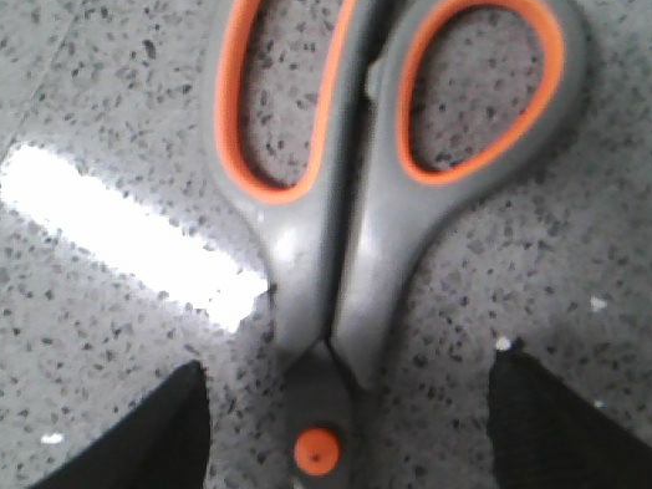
How far is the spot at pixel <305, 360> from me, looking through this camera? Tell me briefly. The depth is 0.14 m.
Need depth of the spot at pixel <344, 478> from the camera. Tell me briefly. Roughly 0.14 m from the viewpoint.
Is the gap between the camera and the spot at pixel <521, 156> smaller than 0.055 m? True or false? False
What depth would a depth sensor at the camera report for the spot at pixel <147, 371>? Tell me briefly. The camera is 0.15 m from the spot at pixel <147, 371>.
Measure the straight-line distance from the spot at pixel <521, 156> to the spot at pixel <279, 242>. Tell me briefly. About 0.05 m apart.
